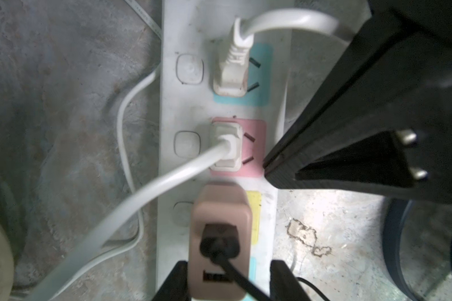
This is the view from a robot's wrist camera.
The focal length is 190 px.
the power strip at (200, 11) from gripper fingertips: 13 cm.
